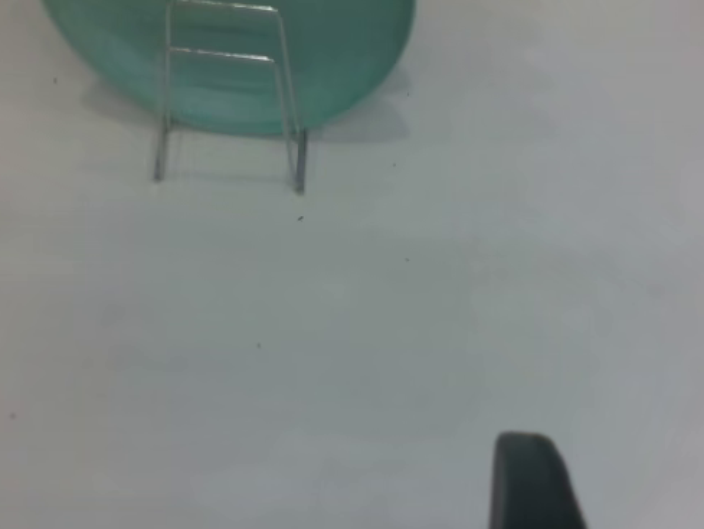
Q: So how far away from us is pixel (583, 90) in this picture? Answer in a sentence.
A: Looking through the camera, pixel (583, 90) is about 58.7 centimeters away.
Q: So how far away from us is pixel (10, 268) in this picture? Answer in a sentence.
A: Looking through the camera, pixel (10, 268) is about 48.4 centimeters away.
Q: So how far away from us is pixel (701, 374) in this picture? Answer in a sentence.
A: Looking through the camera, pixel (701, 374) is about 48.0 centimeters away.
Q: So how far away from us is pixel (258, 62) in this picture? Answer in a sentence.
A: Looking through the camera, pixel (258, 62) is about 52.9 centimeters away.
Q: So how far away from us is pixel (519, 278) in this picture? Answer in a sentence.
A: Looking through the camera, pixel (519, 278) is about 50.4 centimeters away.
Q: So how far away from us is pixel (226, 206) in this picture? Answer in a sentence.
A: Looking through the camera, pixel (226, 206) is about 51.7 centimeters away.
